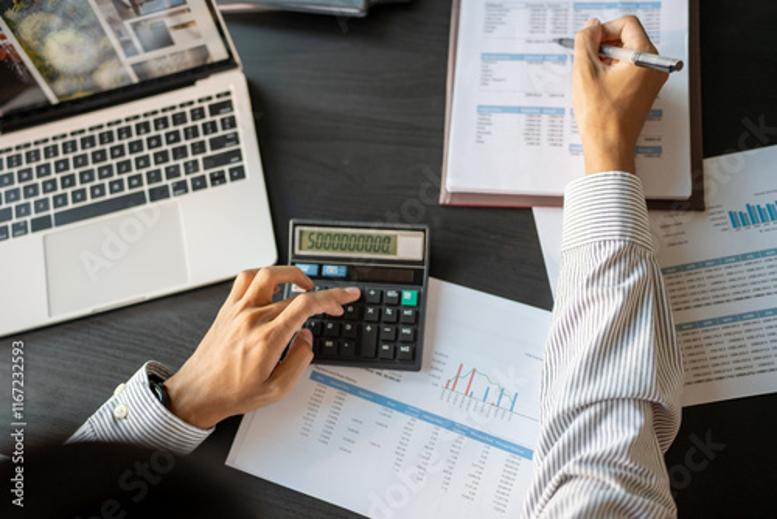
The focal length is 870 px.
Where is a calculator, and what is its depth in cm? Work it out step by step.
Position in the image: (378, 283)
Edges: (337, 222), (398, 369)
Apparent size = sqrt((398 - 337)**2 + (369 - 222)**2) = 159 px
Real size ~ 15.3 cm
Distance from the camera = focal length * real size / apparent size = 870 * 15.3 / 159 = 83.7 cm
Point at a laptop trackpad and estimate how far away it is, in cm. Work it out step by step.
Position in the image: (115, 260)
Edges: (48, 283), (181, 236)
Apparent size = sqrt((181 - 48)**2 + (283 - 236)**2) = 141 px
Real size ~ 14.0 cm
Distance from the camera = focal length * real size / apparent size = 870 * 14.0 / 141 = 86.4 cm
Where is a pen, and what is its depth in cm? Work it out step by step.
Position in the image: (631, 56)
Edges: (555, 41), (681, 67)
Apparent size = sqrt((681 - 555)**2 + (67 - 41)**2) = 129 px
Real size ~ 11.8 cm
Distance from the camera = focal length * real size / apparent size = 870 * 11.8 / 129 = 79.6 cm
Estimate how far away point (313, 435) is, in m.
0.828
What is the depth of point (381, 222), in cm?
86.7
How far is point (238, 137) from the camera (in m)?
0.886
